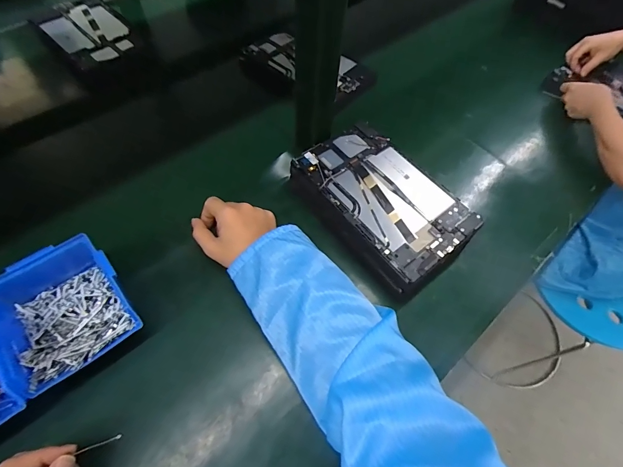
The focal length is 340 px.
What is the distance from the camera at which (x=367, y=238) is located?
438 mm

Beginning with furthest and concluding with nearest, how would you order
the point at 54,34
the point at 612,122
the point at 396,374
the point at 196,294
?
the point at 54,34 → the point at 612,122 → the point at 196,294 → the point at 396,374

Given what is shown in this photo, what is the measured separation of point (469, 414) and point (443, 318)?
0.153m

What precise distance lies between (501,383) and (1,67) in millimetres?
1796

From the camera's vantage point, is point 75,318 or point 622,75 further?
point 622,75

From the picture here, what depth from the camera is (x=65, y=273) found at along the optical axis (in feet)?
1.462

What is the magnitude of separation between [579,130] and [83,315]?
86.2 centimetres

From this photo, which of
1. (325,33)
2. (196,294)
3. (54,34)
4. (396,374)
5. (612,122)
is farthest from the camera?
(54,34)

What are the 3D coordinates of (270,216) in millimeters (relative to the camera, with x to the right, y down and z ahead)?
(-55, -23, 459)

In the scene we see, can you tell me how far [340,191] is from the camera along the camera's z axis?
0.470 meters

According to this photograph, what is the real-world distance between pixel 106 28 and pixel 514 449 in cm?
147.0

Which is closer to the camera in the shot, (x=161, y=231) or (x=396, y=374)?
(x=396, y=374)

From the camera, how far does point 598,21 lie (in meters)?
0.742

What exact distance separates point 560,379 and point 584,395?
0.062 m

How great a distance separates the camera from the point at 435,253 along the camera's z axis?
432 mm

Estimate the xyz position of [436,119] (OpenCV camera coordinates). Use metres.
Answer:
(0.289, -0.264, 0.788)

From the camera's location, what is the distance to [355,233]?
44.7cm

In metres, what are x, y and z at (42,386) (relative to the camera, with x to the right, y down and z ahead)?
(-0.289, 0.164, 0.364)

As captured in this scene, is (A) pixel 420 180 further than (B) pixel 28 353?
Yes

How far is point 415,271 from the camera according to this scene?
1.380 feet

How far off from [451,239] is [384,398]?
0.744 ft

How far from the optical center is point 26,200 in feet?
2.173

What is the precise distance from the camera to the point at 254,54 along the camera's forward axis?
67.3 cm
